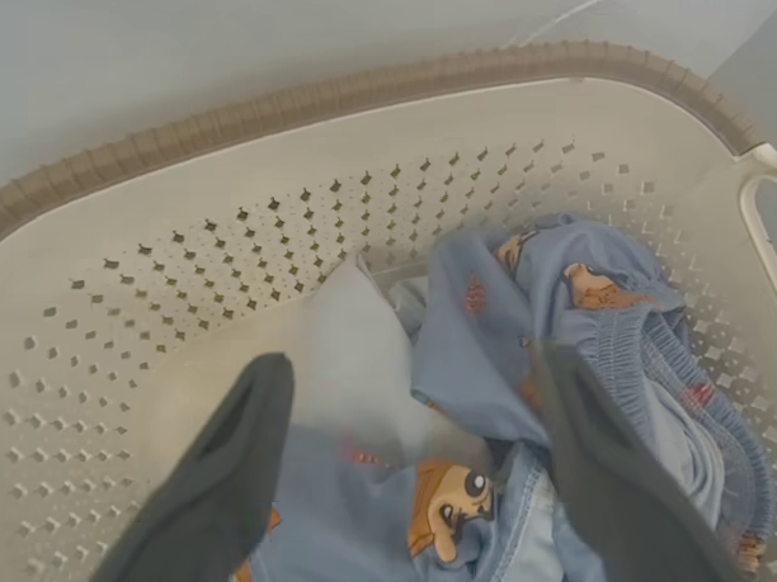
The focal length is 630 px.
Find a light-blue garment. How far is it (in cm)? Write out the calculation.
Position in the image: (493, 308)
Opposite edges: (428, 279), (743, 420)
Apparent span = sqrt((743 - 428)^2 + (420 - 279)^2) = 345 px
True span: about 13.9 cm
Distance = focal length * true span / apparent span = 630 * 13.9 / 345 = 25.4 cm
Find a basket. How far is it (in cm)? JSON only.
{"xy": [98, 292], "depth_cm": 22.3}
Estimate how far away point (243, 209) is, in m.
0.233
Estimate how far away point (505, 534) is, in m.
0.225
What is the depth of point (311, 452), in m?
0.269
